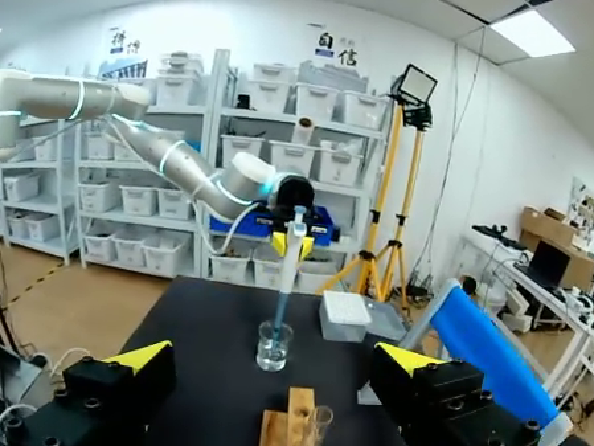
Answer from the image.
Measured from the camera, the spot at (344, 305) is 0.66 m away.
Measured from the camera, the spot at (72, 257) is 2.07 m away.
Measured from the camera, the spot at (486, 209) is 2.51 m away.
